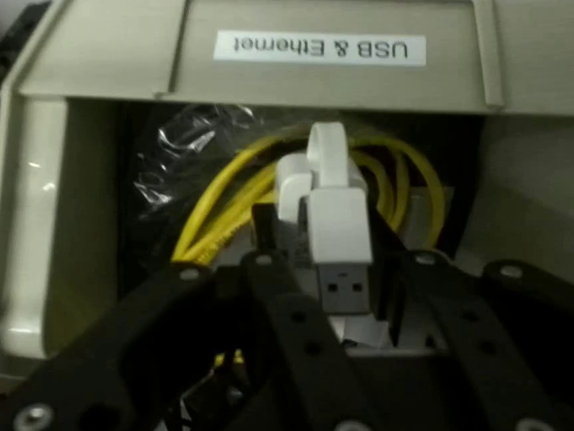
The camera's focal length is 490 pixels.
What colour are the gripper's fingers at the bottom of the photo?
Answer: Black
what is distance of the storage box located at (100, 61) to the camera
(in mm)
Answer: Approx. 163 millimetres.
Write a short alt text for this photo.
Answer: A black gripper holds a white USB connector over a labelled bin containing a coiled yellow cable.
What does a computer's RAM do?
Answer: It temporarily holds the data and programs the computer is currently using so they can be accessed quickly.
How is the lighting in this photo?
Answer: The lighting is dim, with the inside of the bin and the gripper mostly in shadow.
